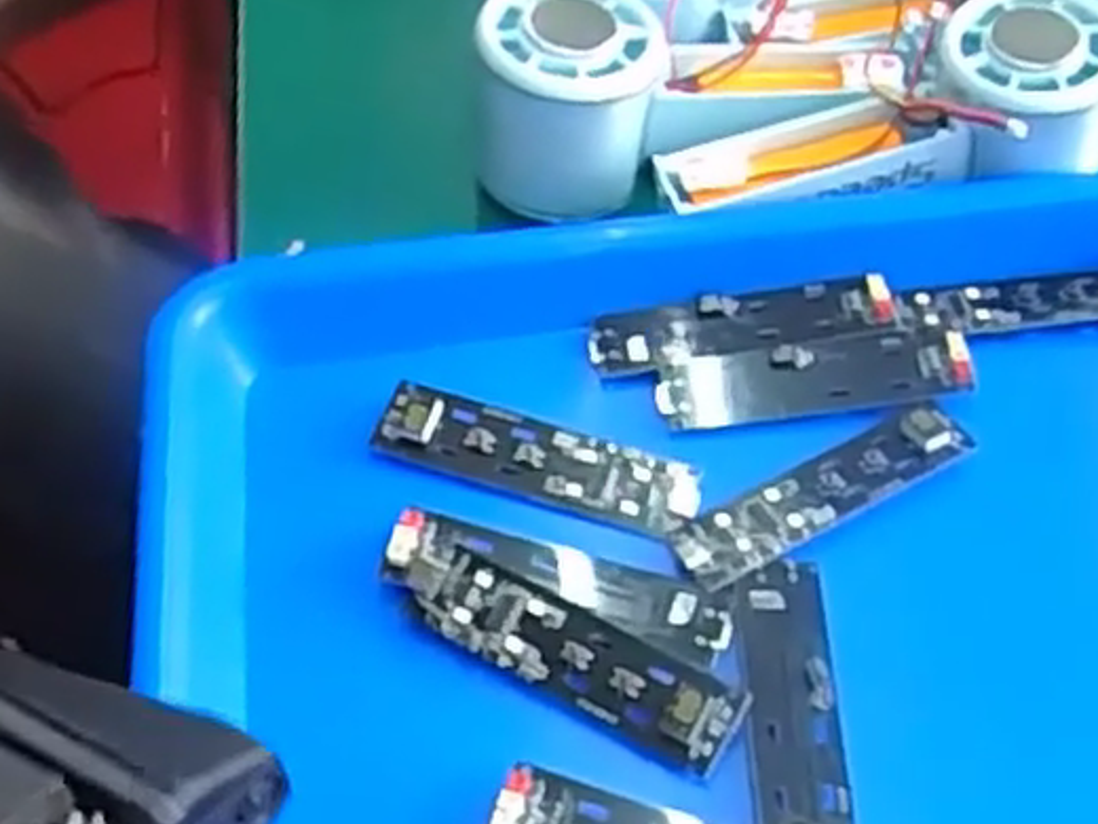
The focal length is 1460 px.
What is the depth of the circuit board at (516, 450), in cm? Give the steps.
Edge pixels: (381, 414), (698, 511)
Actual size ≈ 9.3 cm
Size in the image = √((698 − 381)² + (511 − 414)²) = 332 px
Distance = focal length × actual size / size in the image = 1460 × 9.3 / 332 = 40.9 cm
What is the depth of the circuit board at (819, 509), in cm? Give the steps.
Edge pixels: (680, 568), (959, 424)
Actual size ≈ 8.7 cm
Size in the image = √((959 − 680)² + (568 − 424)²) = 314 px
Distance = focal length × actual size / size in the image = 1460 × 8.7 / 314 = 40.5 cm
